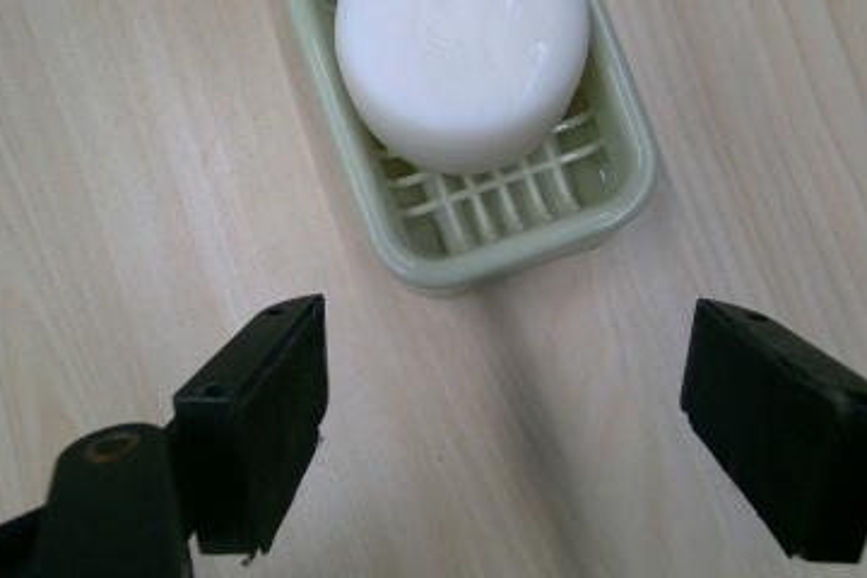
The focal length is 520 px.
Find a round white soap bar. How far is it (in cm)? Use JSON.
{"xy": [461, 66], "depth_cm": 12.6}
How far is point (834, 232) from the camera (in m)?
0.171
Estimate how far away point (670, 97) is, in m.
0.174
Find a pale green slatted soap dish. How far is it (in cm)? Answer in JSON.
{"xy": [461, 229], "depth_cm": 16.0}
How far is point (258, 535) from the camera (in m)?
0.069
